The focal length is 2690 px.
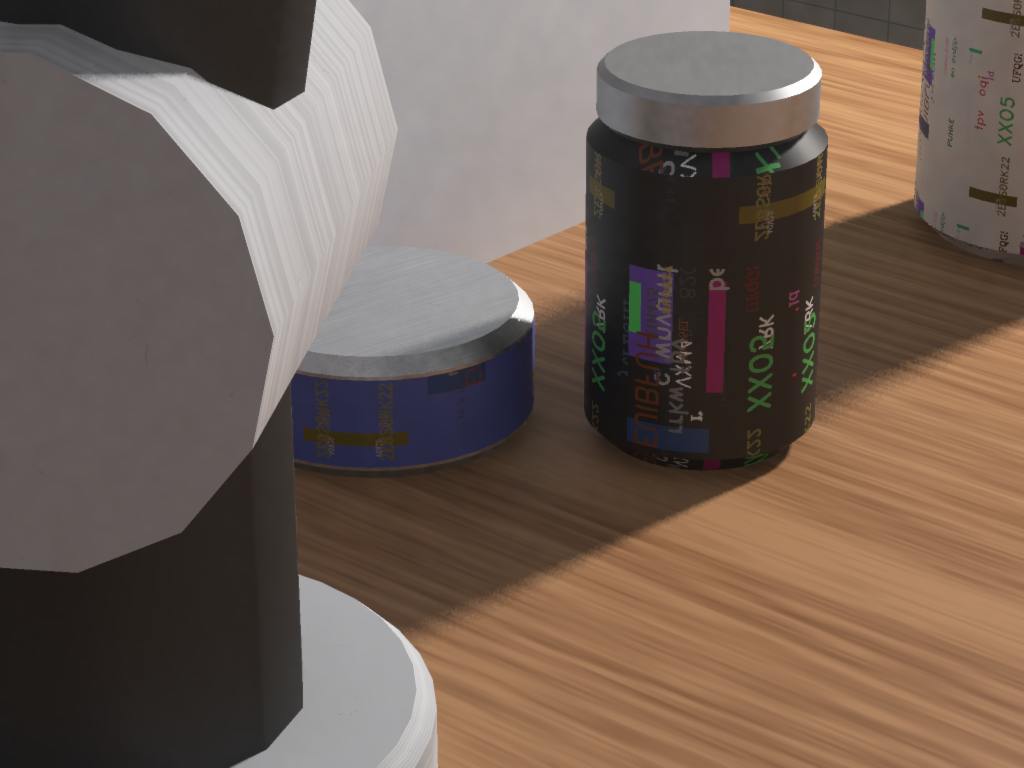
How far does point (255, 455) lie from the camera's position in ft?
1.63

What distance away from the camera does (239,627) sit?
508 millimetres

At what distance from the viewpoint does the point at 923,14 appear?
1466 mm

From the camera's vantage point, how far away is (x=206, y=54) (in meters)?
0.45

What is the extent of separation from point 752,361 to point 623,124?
0.231 ft

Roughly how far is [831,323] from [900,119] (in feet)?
0.62

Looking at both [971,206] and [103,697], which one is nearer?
[103,697]

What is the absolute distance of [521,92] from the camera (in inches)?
32.83

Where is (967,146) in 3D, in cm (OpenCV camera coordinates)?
(14.1, -7.3, 83.1)

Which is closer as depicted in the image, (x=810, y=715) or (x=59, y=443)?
(x=59, y=443)

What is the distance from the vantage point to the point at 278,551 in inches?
20.26

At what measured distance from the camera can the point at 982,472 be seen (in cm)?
71.0

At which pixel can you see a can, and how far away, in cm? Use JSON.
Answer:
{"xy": [414, 367], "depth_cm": 69.4}

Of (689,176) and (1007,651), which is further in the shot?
(689,176)

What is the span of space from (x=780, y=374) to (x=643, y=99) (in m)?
0.08

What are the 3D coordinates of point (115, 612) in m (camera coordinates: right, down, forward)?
(-0.073, 0.042, 0.493)

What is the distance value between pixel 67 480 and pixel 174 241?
50mm

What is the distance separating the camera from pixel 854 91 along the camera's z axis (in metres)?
1.00
